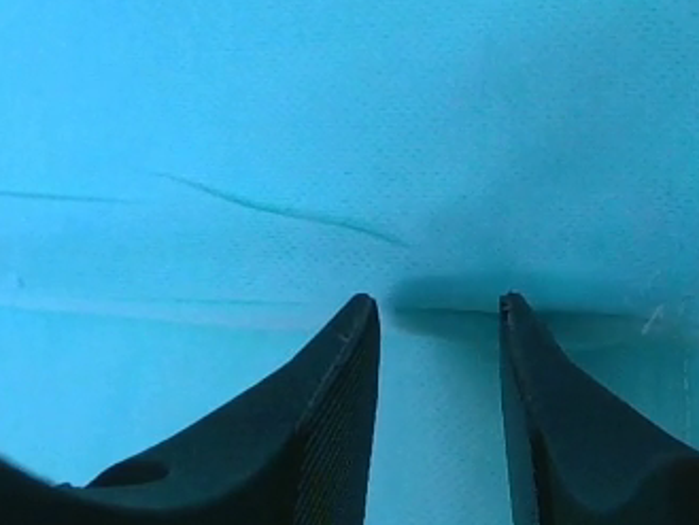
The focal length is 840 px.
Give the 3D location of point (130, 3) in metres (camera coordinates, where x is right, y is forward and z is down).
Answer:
(-0.047, 0.183, -0.056)

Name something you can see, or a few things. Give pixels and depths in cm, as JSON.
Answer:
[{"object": "aqua shirt", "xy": [421, 9], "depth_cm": 15.2}]

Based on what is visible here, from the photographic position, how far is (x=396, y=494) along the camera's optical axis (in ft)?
0.594

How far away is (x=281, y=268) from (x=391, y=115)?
40 mm

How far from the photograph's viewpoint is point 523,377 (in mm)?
104

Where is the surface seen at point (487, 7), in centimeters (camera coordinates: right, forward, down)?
(2.5, 14.6, -4.6)

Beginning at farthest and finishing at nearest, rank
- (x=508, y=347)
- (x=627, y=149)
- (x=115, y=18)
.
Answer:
(x=115, y=18) → (x=627, y=149) → (x=508, y=347)

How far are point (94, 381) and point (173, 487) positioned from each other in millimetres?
148

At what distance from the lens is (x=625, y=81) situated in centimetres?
13.8

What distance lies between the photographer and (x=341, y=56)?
0.161 metres

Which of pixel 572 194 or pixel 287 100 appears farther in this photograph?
pixel 287 100

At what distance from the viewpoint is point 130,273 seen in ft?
0.648

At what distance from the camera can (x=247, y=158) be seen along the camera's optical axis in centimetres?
17.5

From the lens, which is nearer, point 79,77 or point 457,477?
point 457,477

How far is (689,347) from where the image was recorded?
0.143 meters

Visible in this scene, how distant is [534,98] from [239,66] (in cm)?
6.2

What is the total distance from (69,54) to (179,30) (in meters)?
0.032

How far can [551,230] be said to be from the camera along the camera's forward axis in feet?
0.488
